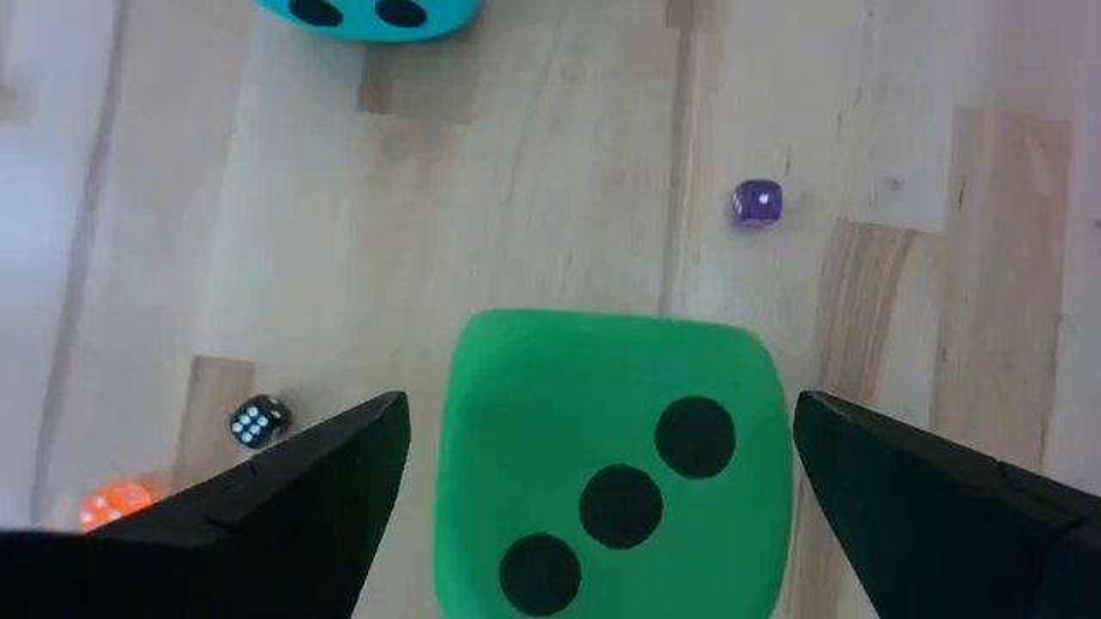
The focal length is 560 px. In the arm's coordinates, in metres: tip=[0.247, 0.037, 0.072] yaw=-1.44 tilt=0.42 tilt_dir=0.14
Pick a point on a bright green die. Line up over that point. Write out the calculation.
Bright green die: pixel (613, 465)
Spot straight below the gripper: (604, 409)
Offset right in the picture ≈ 0.002 m
Offset up in the picture ≈ -0.011 m
Picture right, in the arm's axes = (cos(yaw), sin(yaw)) = (cos(-1.44), sin(-1.44)) = (0.130, -0.991)
Picture up, in the arm's axes = (-sin(yaw), cos(yaw)) = (0.991, 0.130)
Move = offset right × picture right + offset up × picture up = 0.002 × (0.130, -0.991) + (-0.011) × (0.991, 0.130) = (-0.011, -0.003) m
Goal = tip + move = (0.247, 0.037) + (-0.011, -0.003) = (0.236, 0.034) m
Length of the move = √((-0.011)² + (-0.003)²) = 0.011 m
Lined up before moving (within 0.02 m)? 0.011 < 0.02, so yes
